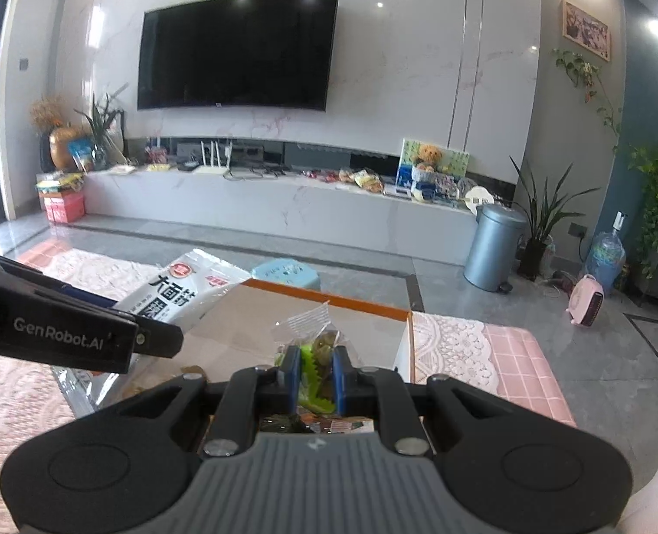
Question: Depth to the white packet at [183, 288], please. Measure in meters. Leave out the unit.
Answer: 0.19

Question: In this photo, does the spot at [475, 123] lie less than 0.7 meters from the point the shot was taken from?
Answer: No

Question: How far from the camera would you say the spot at [109, 106] is in meters? Leave out the unit.
Answer: 1.67

